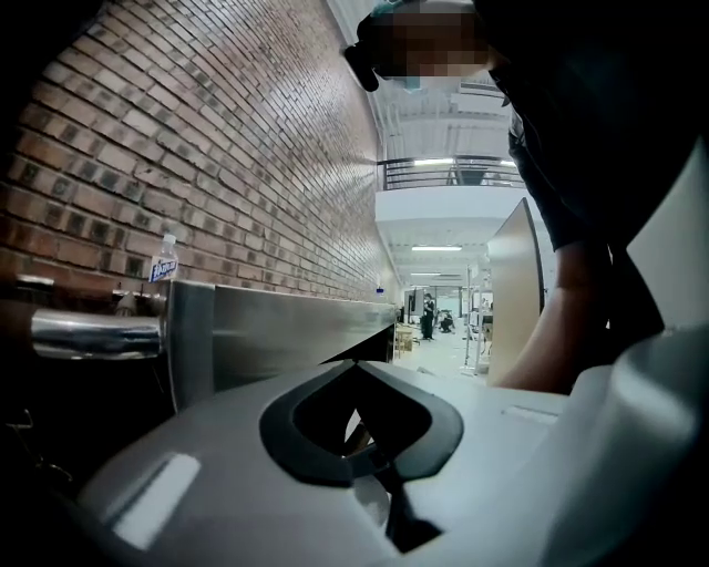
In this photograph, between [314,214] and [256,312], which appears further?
[314,214]

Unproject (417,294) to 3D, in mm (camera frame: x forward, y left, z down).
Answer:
(5028, -1965, 379)

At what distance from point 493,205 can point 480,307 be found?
67.30 inches

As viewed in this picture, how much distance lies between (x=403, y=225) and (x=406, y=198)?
47.3 cm

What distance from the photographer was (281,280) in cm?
76.6

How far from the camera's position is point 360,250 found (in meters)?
2.010

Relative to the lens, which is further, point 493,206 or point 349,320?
point 493,206

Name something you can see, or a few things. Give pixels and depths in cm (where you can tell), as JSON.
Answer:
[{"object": "brick wall", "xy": [222, 165], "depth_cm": 42.0}, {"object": "bottle", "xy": [163, 257]}]

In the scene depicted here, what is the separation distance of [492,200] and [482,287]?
147.4cm

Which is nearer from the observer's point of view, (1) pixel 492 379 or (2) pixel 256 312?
(2) pixel 256 312

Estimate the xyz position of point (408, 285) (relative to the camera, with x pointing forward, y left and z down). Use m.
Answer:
(5.430, -1.805, 0.108)

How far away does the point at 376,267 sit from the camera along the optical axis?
2911 millimetres

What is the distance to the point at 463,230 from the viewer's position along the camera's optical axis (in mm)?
2793

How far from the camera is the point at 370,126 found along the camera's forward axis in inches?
100.95

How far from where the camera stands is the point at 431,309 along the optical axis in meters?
5.096

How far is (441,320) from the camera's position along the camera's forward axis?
4.919 metres

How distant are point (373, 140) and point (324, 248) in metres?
3.168

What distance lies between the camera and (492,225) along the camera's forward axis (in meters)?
2.369
